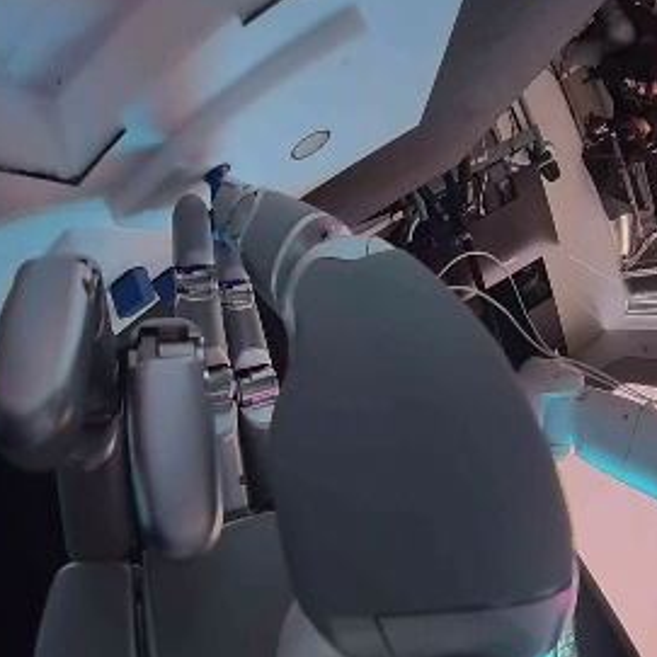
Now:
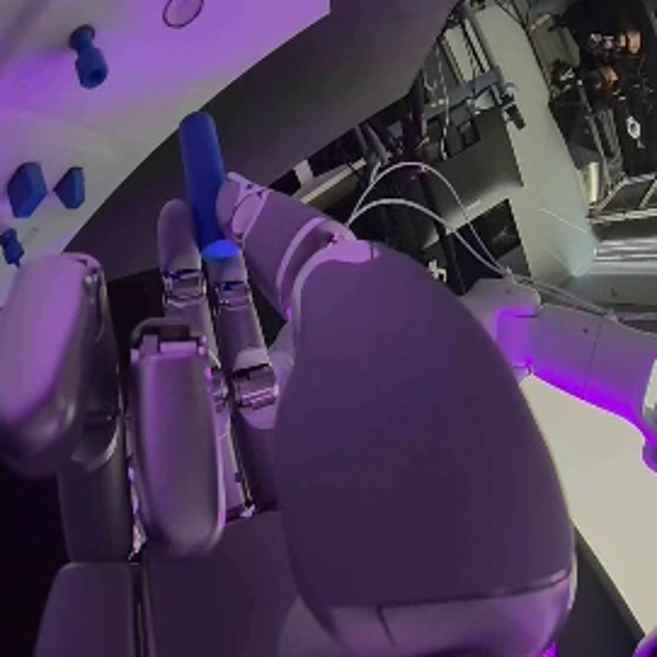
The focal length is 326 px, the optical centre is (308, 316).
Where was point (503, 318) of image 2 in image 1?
[549, 402]
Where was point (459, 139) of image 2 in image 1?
[497, 195]
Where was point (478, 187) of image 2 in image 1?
[515, 244]
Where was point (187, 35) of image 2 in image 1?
[307, 163]
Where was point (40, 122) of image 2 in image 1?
[153, 234]
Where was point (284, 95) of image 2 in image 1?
[359, 184]
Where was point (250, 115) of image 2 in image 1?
[326, 202]
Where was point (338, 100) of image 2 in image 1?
[400, 180]
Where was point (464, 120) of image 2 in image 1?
[502, 176]
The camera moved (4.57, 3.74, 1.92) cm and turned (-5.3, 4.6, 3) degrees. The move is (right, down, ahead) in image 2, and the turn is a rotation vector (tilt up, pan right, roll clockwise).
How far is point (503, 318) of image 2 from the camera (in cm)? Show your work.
Match in image 1: (549, 402)
Lens distortion: too large to triangulate
Depth by eye ≈ 38.9 cm
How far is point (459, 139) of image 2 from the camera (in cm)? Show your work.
Match in image 1: (497, 195)
Lens distortion: too large to triangulate
Depth by eye ≈ 127.8 cm
